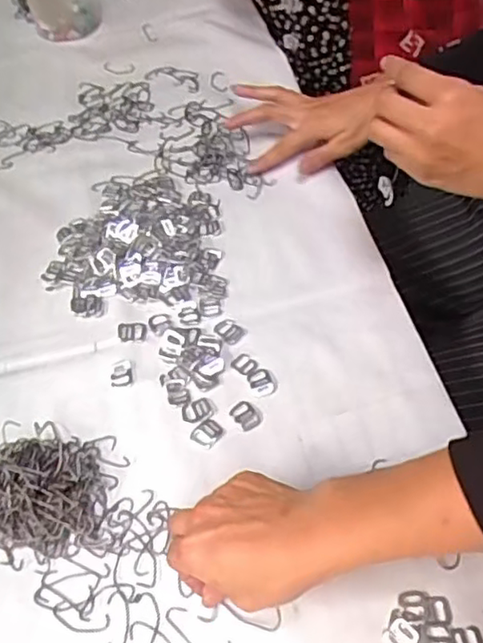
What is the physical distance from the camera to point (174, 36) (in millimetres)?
822

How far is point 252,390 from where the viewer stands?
1.651 feet

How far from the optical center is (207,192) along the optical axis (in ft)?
2.12

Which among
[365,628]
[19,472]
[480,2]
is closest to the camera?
[365,628]

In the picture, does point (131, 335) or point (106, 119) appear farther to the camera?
point (106, 119)

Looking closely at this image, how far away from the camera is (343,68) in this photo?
87.5 centimetres

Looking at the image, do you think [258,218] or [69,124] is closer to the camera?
[258,218]

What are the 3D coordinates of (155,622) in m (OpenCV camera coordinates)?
(-0.055, 0.195, 0.404)

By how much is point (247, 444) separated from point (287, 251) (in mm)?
202

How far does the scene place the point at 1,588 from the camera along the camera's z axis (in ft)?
1.39

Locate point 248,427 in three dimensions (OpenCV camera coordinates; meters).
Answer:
(0.006, 0.082, 0.482)

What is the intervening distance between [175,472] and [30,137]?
17.64 inches

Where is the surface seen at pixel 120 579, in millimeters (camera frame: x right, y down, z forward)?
(-81, 174, 423)

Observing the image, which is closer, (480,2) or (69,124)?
(69,124)

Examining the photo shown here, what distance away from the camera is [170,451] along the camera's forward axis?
47.6 centimetres

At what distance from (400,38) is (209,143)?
0.31 m

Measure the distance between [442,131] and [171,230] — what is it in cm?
27.3

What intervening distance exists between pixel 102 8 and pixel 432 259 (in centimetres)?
57.7

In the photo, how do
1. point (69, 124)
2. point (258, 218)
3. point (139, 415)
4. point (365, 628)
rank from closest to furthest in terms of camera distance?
point (365, 628) < point (139, 415) < point (258, 218) < point (69, 124)

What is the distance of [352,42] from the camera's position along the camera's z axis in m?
0.84

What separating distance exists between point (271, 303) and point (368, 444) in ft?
0.52

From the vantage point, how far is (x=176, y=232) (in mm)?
590

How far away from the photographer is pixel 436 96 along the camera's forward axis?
0.40 m
